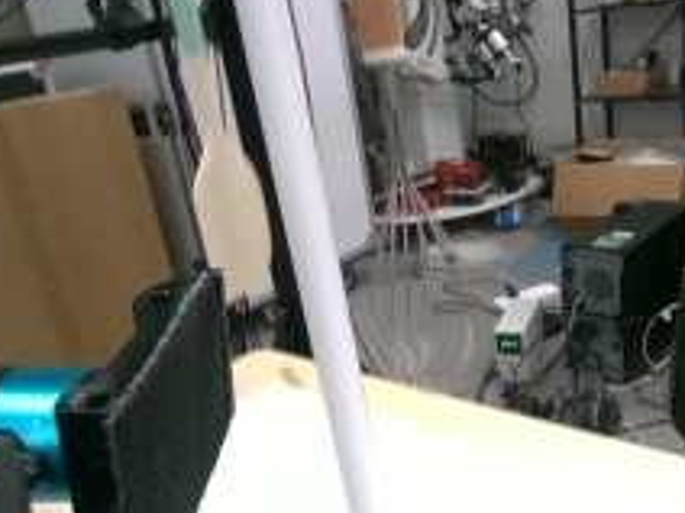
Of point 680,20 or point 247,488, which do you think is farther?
point 680,20

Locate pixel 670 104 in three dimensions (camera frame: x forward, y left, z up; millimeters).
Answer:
(3059, -1452, 672)

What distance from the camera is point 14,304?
1.902m

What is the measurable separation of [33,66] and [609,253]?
5.520 ft

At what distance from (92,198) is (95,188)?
0.030m

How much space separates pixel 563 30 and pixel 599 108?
1.310 feet

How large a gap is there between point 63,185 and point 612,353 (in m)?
1.523

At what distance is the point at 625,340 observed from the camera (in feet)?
5.525

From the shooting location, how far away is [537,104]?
3.498 meters

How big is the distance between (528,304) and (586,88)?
1.710 meters

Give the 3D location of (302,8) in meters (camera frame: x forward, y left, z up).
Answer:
(2.456, 0.135, 0.851)

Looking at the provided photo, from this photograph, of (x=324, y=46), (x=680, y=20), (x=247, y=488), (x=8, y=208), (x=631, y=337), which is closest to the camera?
(x=247, y=488)

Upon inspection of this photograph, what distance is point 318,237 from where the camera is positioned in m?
0.286

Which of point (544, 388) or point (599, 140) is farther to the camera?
point (599, 140)

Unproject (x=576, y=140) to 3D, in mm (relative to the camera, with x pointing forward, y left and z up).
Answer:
(3295, -1110, 549)

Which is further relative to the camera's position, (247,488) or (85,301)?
(85,301)

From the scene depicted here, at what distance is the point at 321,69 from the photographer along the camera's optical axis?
2.544 m

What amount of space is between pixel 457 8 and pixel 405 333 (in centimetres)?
167.5

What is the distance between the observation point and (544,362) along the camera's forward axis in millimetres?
1835

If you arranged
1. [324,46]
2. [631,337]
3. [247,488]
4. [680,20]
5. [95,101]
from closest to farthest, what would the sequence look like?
[247,488] → [631,337] → [95,101] → [324,46] → [680,20]

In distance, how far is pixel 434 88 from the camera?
310.0 cm

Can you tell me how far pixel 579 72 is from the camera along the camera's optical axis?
3119mm

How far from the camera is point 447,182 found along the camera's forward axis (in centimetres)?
306.4
